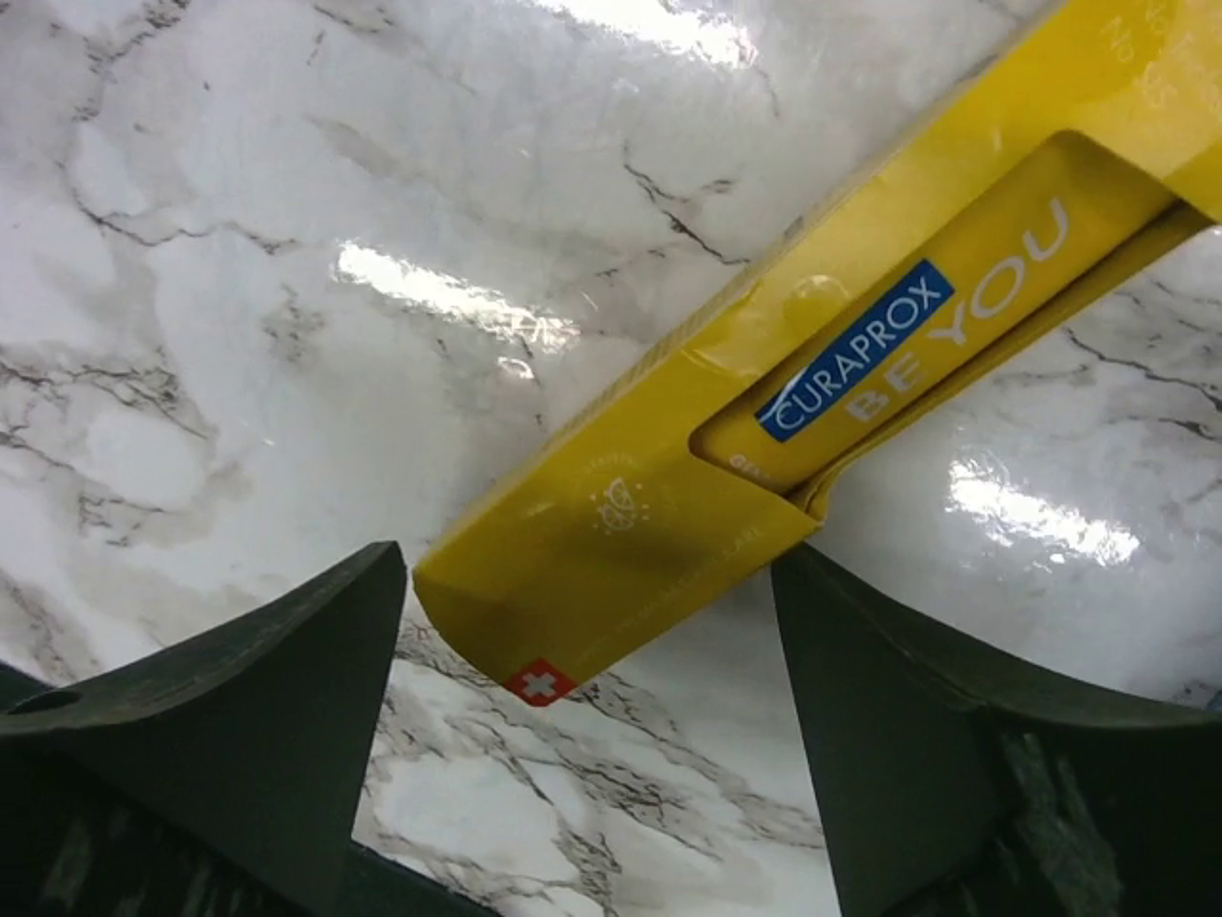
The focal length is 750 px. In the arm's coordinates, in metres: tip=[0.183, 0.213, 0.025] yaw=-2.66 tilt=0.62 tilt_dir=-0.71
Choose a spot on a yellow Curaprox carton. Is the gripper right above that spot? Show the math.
Yellow Curaprox carton: at (1072, 167)
Where the gripper would land: (585, 561)
Gap right in the picture ≈ 0.071 m
Gap up in the picture ≈ 0.070 m
Picture right, in the arm's axes = (cos(yaw), sin(yaw)) = (cos(-2.66), sin(-2.66)) = (-0.886, -0.463)
Picture up, in the arm's axes = (-sin(yaw), cos(yaw)) = (0.463, -0.886)
Move = gap right × picture right + gap up × picture up = 0.071 × (-0.886, -0.463) + 0.070 × (0.463, -0.886) = (-0.030, -0.095) m
New position = tip + move = (0.183, 0.213) + (-0.030, -0.095) = (0.153, 0.118) m
Distance to move = √((-0.030)² + (-0.095)²) = 0.100 m
Lined up (within 0.02 m)? 0.100 ≥ 0.02, so no
